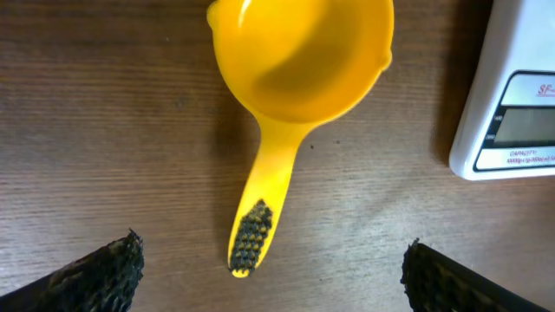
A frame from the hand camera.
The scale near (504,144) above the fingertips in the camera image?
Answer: Yes.
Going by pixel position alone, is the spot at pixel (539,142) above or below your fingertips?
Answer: In the image, the spot at pixel (539,142) is above the fingertips.
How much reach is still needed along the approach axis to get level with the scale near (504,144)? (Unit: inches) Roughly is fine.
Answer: Close to 3 inches.
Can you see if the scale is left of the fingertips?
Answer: no
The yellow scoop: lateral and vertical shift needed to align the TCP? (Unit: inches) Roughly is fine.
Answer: About 0 inches to the right and 2 inches up.
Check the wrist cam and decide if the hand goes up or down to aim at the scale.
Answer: Camera frame says up.
